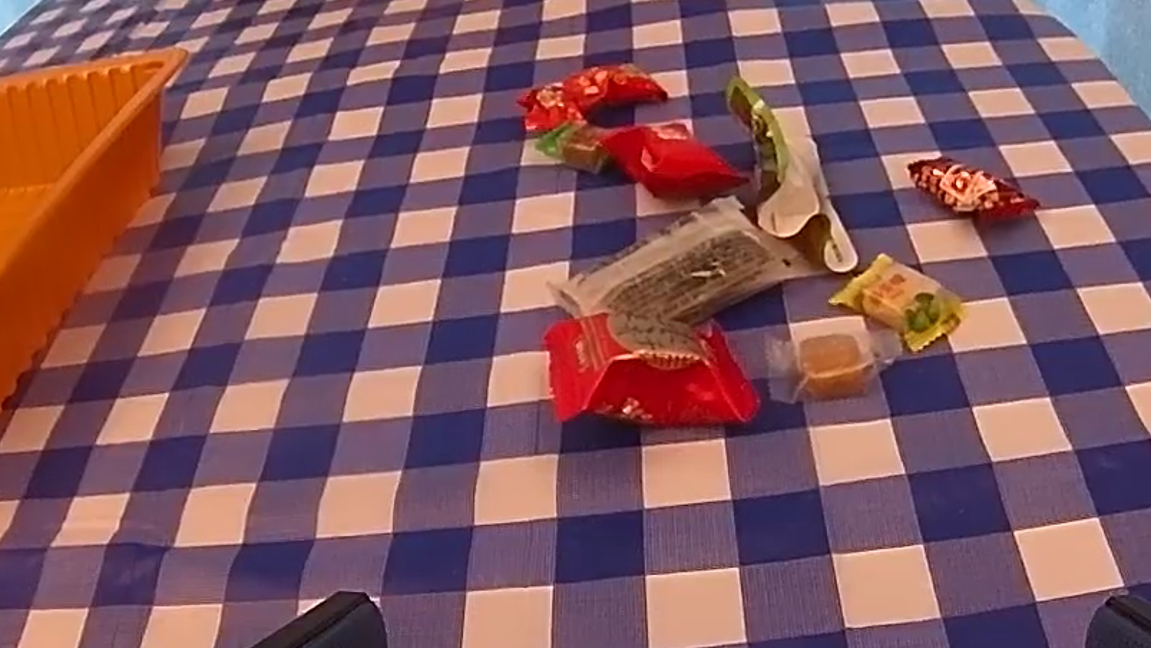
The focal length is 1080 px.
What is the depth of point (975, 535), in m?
0.314
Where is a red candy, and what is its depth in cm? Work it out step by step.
Pixel: (958, 187)
Endpoints: (908, 172), (1034, 211)
Apparent span = sqrt((1034 - 908)^2 + (211 - 172)^2) = 132 px
True span ≈ 5.5 cm
Depth = focal length * true span / apparent span = 1080 * 5.5 / 132 = 45.0 cm
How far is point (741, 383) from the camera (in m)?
0.356
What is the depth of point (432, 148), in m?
0.520
